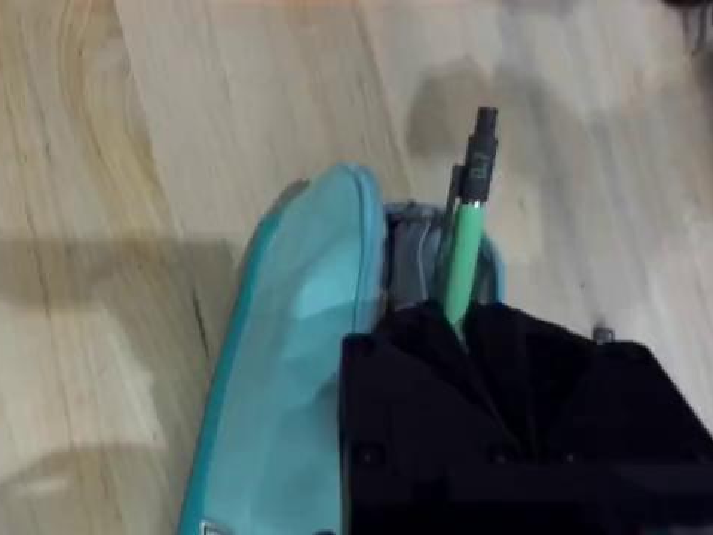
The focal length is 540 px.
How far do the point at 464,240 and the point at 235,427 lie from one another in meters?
0.119

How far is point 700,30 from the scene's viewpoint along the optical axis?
42.3cm

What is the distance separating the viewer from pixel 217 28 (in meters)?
0.287

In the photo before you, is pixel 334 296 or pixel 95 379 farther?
pixel 95 379

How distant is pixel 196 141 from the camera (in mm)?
277

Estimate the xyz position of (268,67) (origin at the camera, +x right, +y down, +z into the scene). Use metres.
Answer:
(-0.049, -0.109, 0.295)

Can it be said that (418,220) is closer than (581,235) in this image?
Yes

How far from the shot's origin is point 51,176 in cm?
25.0

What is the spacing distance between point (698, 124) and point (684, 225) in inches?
3.15

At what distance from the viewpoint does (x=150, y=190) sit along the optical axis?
0.266 metres

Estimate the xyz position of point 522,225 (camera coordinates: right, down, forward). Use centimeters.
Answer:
(10.4, -2.7, 34.6)

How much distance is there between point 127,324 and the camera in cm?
25.6

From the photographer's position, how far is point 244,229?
282 mm

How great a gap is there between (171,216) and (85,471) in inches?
5.01

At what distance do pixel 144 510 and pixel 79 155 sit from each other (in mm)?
173

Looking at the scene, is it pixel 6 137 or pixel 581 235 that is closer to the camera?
pixel 6 137

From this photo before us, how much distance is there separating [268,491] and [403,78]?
24.0 centimetres

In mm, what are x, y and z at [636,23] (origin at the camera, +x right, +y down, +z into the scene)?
(201, -176, 401)

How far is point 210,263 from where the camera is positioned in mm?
273

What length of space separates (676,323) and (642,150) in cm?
12.2

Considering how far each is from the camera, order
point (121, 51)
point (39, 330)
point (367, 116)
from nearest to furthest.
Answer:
point (39, 330)
point (121, 51)
point (367, 116)

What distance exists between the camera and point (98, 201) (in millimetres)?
257

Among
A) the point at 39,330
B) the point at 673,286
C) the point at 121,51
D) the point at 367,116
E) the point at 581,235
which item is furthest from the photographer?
the point at 673,286
